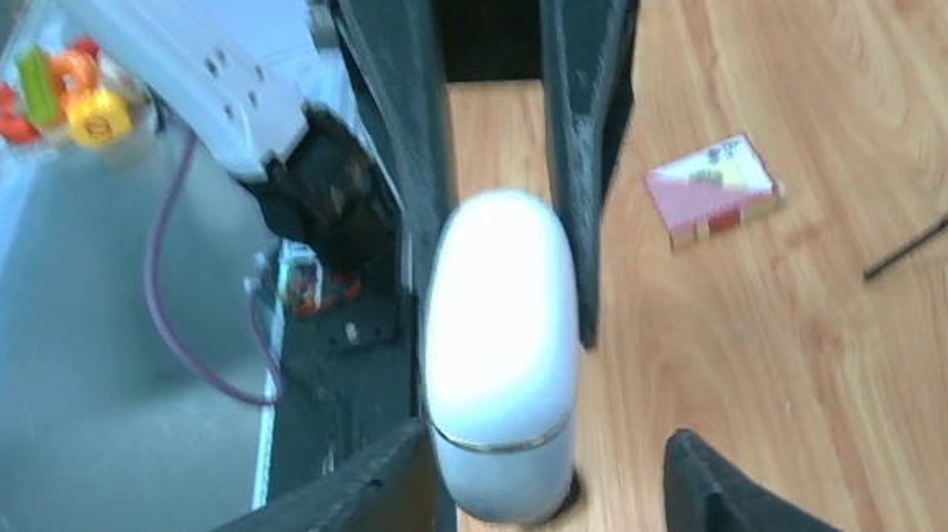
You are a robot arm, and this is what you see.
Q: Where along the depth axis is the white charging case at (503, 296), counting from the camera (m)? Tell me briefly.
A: Depth: 0.100 meters.
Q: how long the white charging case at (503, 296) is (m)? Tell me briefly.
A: It's 0.053 meters long.
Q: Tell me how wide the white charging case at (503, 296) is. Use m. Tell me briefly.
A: Just about 0.022 meters.
